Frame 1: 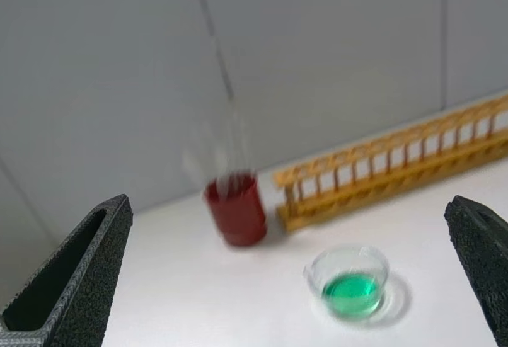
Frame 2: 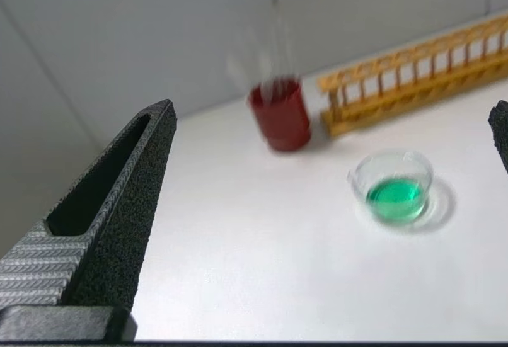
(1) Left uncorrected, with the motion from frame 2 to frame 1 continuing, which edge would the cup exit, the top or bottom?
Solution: bottom
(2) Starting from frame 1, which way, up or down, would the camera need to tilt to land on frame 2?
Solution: down
